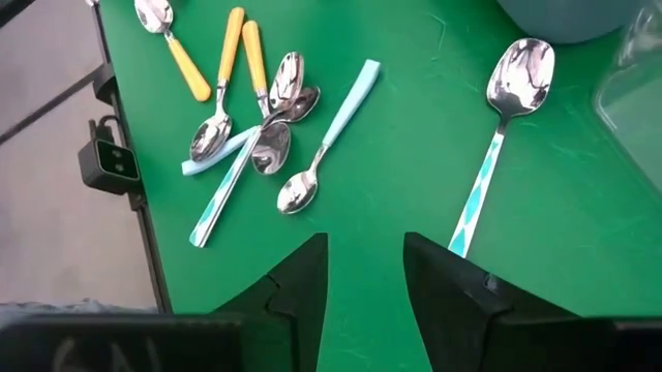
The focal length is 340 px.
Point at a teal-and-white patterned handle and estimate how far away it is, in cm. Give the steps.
Position in the image: (205, 223)
Edge pixels: (194, 245), (250, 137)
Apparent span = sqrt((250 - 194)^2 + (245 - 137)^2) = 122 px
Physical span: about 11.2 cm
Distance from the camera = focal length * physical span / apparent span = 340 * 11.2 / 122 = 31.2 cm
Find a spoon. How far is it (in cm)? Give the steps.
Position in the image: (297, 191)
Edge pixels: (283, 213), (378, 71)
Apparent span = sqrt((378 - 283)^2 + (213 - 71)^2) = 171 px
Physical span: about 15.0 cm
Distance from the camera = focal length * physical span / apparent span = 340 * 15.0 / 171 = 29.8 cm
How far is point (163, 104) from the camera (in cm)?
38.0
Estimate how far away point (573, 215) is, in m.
0.227
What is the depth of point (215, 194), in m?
0.313
